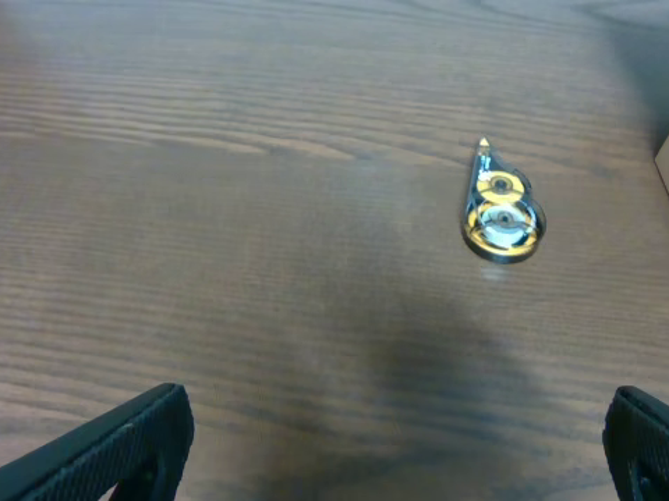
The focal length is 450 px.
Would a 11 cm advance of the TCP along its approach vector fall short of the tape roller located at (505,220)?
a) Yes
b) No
a)
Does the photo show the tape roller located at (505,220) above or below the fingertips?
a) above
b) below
a)
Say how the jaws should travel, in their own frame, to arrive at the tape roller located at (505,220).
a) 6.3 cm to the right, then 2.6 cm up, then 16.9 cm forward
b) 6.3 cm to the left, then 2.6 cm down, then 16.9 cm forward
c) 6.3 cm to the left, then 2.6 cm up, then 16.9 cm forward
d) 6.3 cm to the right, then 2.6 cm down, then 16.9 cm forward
d)
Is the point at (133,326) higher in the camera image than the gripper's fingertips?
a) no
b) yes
b)
